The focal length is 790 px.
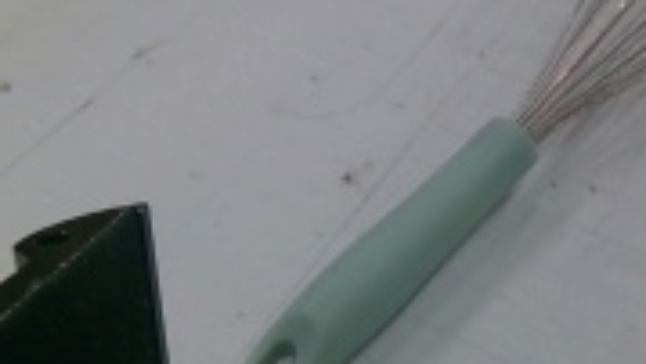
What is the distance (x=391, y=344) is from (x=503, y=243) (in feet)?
0.18

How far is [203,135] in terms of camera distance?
316mm

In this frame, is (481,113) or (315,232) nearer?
(315,232)

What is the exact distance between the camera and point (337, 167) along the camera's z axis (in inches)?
11.69

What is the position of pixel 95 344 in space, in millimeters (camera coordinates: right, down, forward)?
(-22, 16, 83)

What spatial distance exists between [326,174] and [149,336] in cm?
20.3

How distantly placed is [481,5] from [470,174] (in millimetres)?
126

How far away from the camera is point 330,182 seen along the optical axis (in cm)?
29.2

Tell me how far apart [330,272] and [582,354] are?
0.08 m

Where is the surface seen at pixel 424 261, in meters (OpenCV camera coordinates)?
(0.033, 0.025, 0.247)

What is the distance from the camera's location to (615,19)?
33.6 cm

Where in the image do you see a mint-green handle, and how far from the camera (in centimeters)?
(391, 261), 24.2 centimeters

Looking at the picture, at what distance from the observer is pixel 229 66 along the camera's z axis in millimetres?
342

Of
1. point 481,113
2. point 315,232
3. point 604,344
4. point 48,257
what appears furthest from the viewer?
point 481,113

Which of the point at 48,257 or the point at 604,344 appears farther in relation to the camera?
the point at 604,344

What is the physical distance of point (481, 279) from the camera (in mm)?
255

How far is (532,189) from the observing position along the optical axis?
0.913 feet

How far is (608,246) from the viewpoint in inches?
10.12
